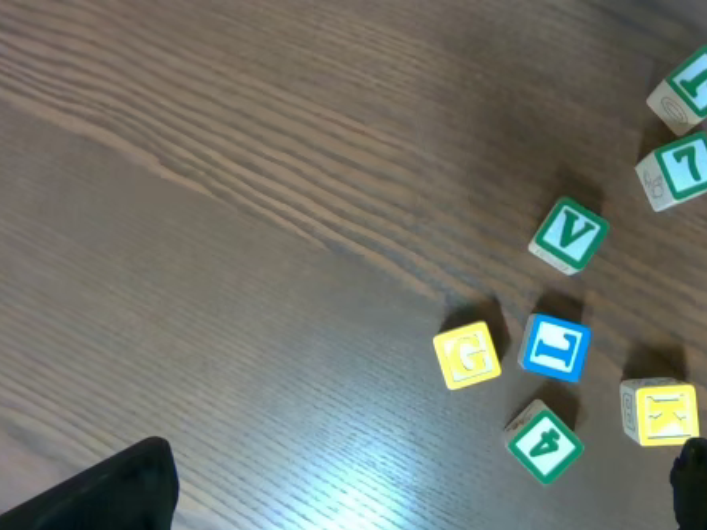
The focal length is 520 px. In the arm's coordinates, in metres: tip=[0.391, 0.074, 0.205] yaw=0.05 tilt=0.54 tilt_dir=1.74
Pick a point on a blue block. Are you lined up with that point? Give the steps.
Blue block: at (554, 344)
Where the gripper would land: (440, 376)
Error right in the image ~ 0.060 m
Error up in the image ~ 0.017 m
Image right, in the arm's axes = (cos(yaw), sin(yaw)) = (cos(0.05), sin(0.05)) = (0.999, 0.050)
Image up, in the arm's axes = (-sin(yaw), cos(yaw)) = (-0.050, 0.999)
Move = error right * image right + error up * image up = 0.060 * (0.999, 0.050) + 0.017 * (-0.050, 0.999) = (0.059, 0.020) m
New position = tip + move = (0.391, 0.074) + (0.059, 0.020) = (0.450, 0.094) m
Distance to move = sqrt(0.059**2 + 0.020**2) = 0.062 m
Lined up (within 0.02 m)? 0.062 >= 0.02, so no
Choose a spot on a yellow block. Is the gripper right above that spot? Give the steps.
Yellow block: at (464, 344)
Where the gripper would land: (440, 376)
Error right in the image ~ 0.013 m
Error up in the image ~ 0.017 m
Image right, in the arm's axes = (cos(yaw), sin(yaw)) = (cos(0.05), sin(0.05)) = (0.999, 0.050)
Image up, in the arm's axes = (-sin(yaw), cos(yaw)) = (-0.050, 0.999)
Move = error right * image right + error up * image up = 0.013 * (0.999, 0.050) + 0.017 * (-0.050, 0.999) = (0.012, 0.018) m
New position = tip + move = (0.391, 0.074) + (0.012, 0.018) = (0.403, 0.092) m
Distance to move = sqrt(0.012**2 + 0.018**2) = 0.022 m
Lined up (within 0.02 m)? 0.022 >= 0.02, so no
